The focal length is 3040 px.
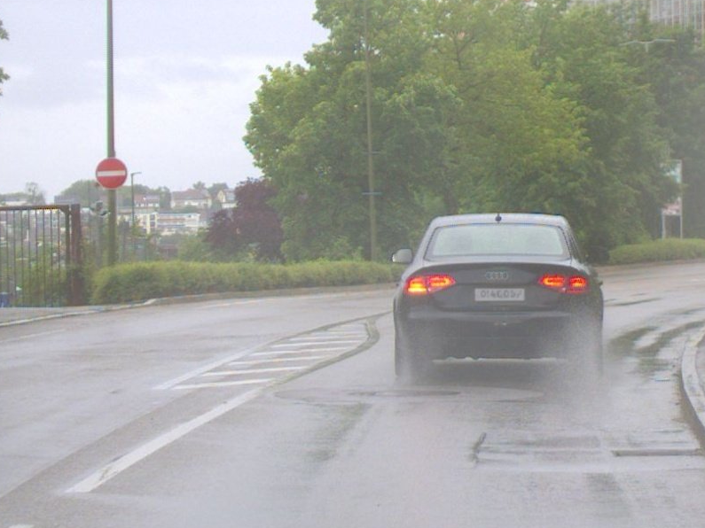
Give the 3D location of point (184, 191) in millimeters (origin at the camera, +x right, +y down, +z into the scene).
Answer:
(-3120, -1334, 56662)

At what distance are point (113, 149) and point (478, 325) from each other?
32.5 m

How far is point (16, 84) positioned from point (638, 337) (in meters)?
14.6

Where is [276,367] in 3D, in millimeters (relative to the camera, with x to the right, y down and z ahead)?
(-695, 932, 27573)

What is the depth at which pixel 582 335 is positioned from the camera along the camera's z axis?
24248 mm

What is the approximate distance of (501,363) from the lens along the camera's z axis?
24535mm

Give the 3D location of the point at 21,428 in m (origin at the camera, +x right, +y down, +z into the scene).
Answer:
(-2.15, 1.06, 19.75)

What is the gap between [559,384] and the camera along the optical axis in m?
24.4

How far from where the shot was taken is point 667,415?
68.5 ft

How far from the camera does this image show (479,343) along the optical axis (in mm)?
24502

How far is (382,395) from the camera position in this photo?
74.3 feet

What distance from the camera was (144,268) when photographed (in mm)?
55572

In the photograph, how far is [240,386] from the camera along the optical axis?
962 inches

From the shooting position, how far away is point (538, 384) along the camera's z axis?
958 inches
